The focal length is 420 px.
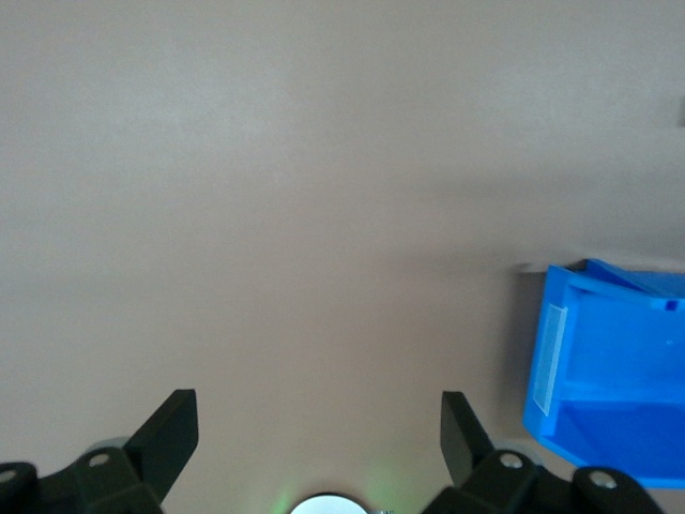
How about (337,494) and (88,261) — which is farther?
(337,494)

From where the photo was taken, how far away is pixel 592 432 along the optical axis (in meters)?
0.554

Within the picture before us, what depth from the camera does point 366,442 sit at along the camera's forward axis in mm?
620

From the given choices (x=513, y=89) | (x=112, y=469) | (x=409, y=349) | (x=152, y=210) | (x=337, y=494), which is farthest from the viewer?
(x=337, y=494)

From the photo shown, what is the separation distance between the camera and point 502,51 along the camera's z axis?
1.560ft

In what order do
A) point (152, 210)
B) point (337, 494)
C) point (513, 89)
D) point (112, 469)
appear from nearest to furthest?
point (112, 469)
point (513, 89)
point (152, 210)
point (337, 494)

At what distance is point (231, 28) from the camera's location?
474 mm

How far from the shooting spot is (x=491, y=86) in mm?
484

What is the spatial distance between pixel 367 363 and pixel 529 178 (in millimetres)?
323

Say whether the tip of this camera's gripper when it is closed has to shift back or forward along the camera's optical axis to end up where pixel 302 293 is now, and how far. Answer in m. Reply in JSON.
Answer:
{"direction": "forward", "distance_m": 0.392}

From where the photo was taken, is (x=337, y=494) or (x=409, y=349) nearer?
(x=409, y=349)

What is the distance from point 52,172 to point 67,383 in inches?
11.99

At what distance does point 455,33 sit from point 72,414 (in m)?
0.741

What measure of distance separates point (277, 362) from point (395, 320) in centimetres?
17.6

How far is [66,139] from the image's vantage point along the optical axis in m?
0.511

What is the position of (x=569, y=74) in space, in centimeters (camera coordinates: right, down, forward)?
(26.2, -21.9, 48.0)

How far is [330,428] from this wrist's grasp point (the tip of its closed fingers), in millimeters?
487

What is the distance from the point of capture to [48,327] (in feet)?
1.897

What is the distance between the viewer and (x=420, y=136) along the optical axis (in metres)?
0.499

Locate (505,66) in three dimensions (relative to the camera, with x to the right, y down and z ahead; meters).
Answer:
(0.186, -0.226, 0.479)

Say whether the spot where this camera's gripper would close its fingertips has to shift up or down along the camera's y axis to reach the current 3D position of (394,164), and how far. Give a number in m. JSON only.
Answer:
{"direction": "up", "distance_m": 0.181}

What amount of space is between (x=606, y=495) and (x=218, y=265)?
1.679 feet

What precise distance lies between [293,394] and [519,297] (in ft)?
1.126

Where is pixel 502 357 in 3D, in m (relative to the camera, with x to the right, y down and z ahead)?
(0.218, 0.133, 0.576)

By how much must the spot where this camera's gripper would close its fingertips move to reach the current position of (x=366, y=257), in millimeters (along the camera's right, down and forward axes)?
(37, -68, 376)

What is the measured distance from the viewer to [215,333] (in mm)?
575

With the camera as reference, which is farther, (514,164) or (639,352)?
(639,352)
